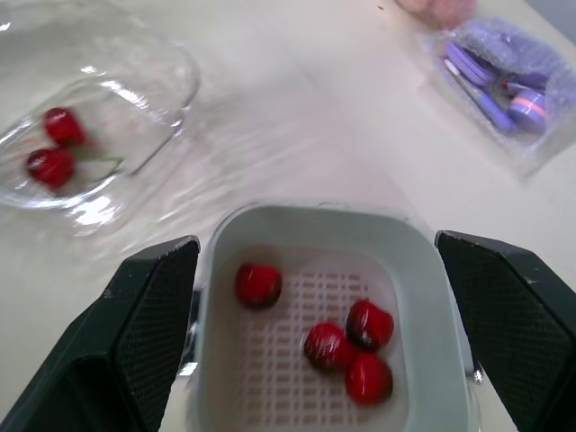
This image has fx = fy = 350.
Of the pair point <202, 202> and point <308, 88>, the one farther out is point <308, 88>.
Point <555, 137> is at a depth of 35.3 centimetres.
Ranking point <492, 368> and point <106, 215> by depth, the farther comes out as point <106, 215>.
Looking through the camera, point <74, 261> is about 23.7 centimetres away.
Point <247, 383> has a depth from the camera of 22.5 centimetres.
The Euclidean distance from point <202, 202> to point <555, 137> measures 35.3 centimetres.
